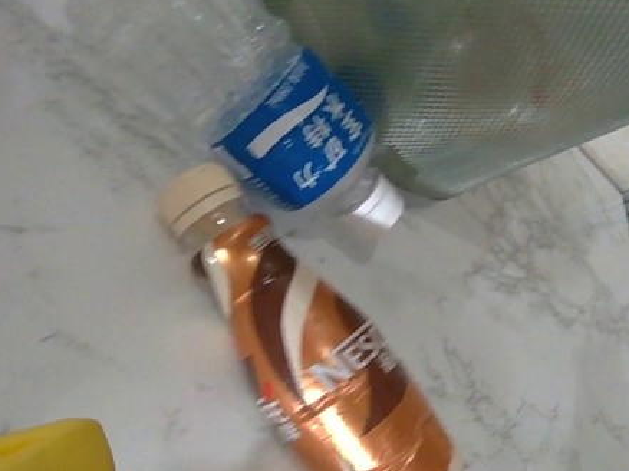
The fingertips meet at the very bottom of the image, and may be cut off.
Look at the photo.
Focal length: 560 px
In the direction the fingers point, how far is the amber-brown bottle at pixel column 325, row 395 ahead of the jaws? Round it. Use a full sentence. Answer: To be level with the amber-brown bottle at pixel column 325, row 395, the gripper must still advance 0.09 m.
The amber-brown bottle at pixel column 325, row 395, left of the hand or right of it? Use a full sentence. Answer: With respect to the fingers, the amber-brown bottle at pixel column 325, row 395 is located on the left.
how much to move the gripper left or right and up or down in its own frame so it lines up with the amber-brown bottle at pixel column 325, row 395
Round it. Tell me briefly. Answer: Move the gripper 0.03 m left and 0.07 m down.
